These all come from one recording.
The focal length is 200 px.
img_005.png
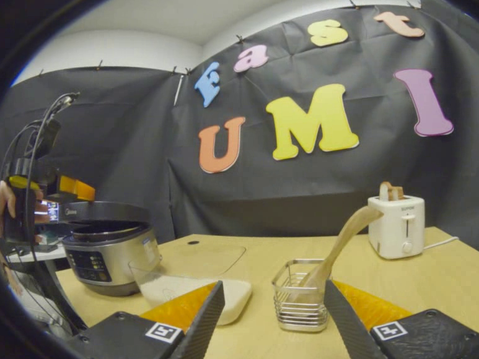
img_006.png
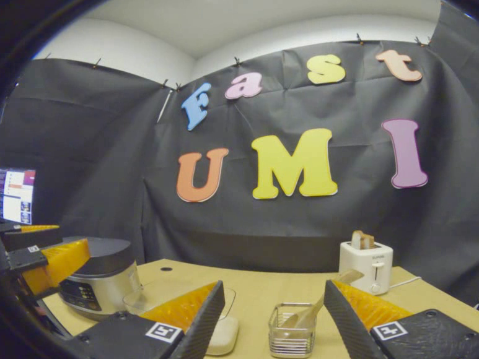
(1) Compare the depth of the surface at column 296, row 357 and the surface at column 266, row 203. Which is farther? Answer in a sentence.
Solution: Measured from the camera, the farther of the surface at column 296, row 357 and the surface at column 266, row 203 is the surface at column 266, row 203.
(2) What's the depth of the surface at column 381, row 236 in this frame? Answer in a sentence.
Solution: The z-distance from the camera to the surface at column 381, row 236 is 569 mm.
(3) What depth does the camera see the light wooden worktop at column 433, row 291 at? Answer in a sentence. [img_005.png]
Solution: From the lens, the light wooden worktop at column 433, row 291 is about 166 mm away.
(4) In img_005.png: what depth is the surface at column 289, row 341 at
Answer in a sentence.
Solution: The distance from the camera to the surface at column 289, row 341 comes out to 176 mm.
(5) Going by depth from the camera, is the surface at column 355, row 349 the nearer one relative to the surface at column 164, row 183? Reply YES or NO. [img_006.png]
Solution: YES.
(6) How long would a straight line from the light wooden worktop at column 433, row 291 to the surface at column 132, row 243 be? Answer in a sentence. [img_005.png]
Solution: A straight line from the light wooden worktop at column 433, row 291 to the surface at column 132, row 243 would be 601 mm long.
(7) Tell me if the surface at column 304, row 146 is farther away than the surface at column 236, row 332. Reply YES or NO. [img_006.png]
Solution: YES.
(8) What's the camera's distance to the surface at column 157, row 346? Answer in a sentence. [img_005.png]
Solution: The scene depth at the surface at column 157, row 346 is 47 mm.
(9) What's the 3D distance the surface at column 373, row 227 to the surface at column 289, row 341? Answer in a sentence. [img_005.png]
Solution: As the crow flies, the surface at column 373, row 227 to the surface at column 289, row 341 is 442 mm.
